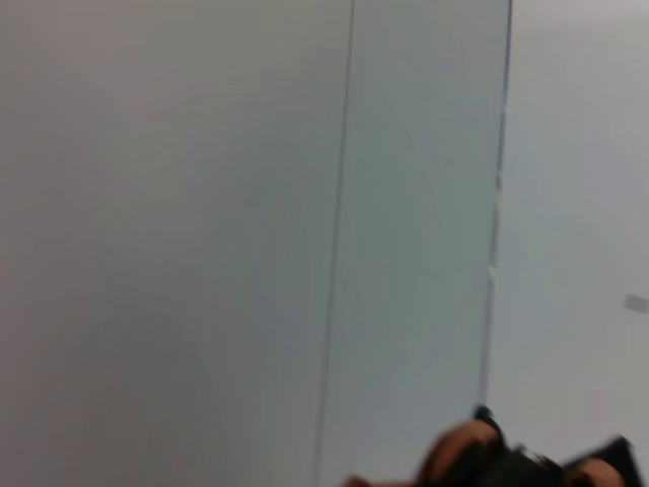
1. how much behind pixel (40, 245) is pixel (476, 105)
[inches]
Pixel (476, 105) sits 17.6 inches further back.
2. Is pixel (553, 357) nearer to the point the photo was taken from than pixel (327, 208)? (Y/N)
N
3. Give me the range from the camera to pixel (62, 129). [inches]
Roughly 16.8 inches from the viewpoint.
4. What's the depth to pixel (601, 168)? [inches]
The depth is 34.2 inches.
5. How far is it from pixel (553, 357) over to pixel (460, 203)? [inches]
About 10.4 inches apart.
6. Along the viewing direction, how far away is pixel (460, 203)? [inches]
33.6 inches, roughly.
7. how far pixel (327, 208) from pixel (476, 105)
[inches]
13.7 inches or so.
